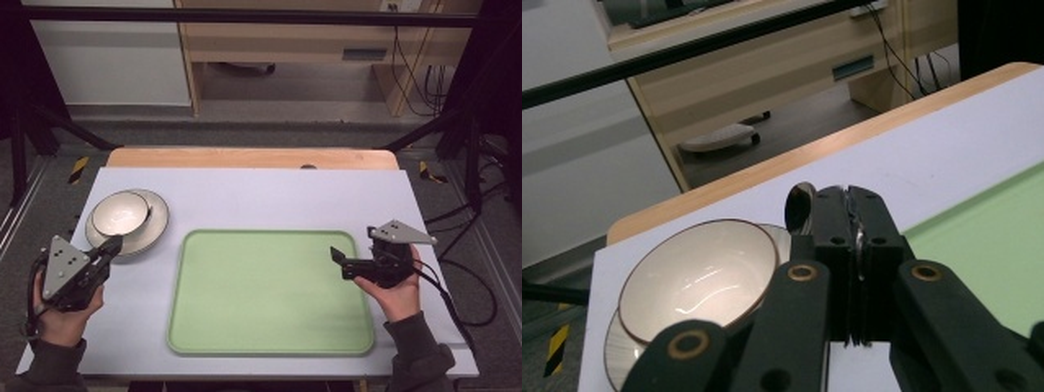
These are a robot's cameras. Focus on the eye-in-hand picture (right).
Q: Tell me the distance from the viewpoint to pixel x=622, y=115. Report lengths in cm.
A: Looks like 129.6 cm.
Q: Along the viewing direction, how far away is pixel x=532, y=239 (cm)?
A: About 137.5 cm.
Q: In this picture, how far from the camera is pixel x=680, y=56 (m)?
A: The camera is 1.013 m from pixel x=680, y=56.
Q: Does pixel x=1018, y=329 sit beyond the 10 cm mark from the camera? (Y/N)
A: Y
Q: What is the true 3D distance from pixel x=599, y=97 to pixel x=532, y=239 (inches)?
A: Around 23.5 in, point to point.
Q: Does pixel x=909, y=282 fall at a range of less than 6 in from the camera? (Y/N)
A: Y
